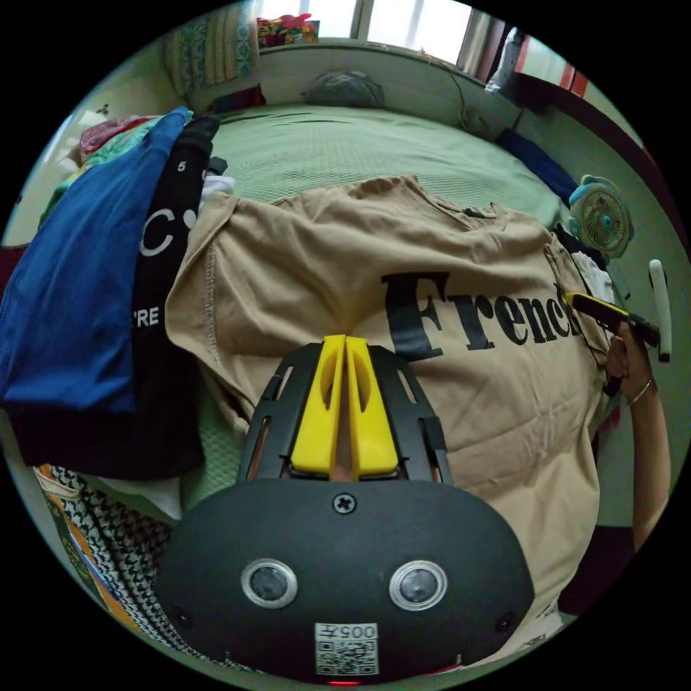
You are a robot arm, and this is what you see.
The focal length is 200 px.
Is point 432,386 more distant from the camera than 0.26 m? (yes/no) no
